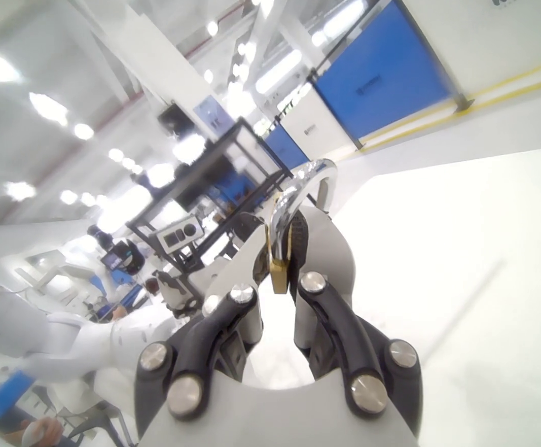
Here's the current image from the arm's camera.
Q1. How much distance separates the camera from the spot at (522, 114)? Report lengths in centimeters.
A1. About 128.7cm.

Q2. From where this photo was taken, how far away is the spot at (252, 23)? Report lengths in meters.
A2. About 4.659m from the camera.

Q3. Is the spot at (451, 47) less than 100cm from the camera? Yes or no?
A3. no

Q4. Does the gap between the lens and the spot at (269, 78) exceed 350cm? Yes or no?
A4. yes

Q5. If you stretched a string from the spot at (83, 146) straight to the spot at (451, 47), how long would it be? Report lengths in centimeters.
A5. Close to 564.6cm.

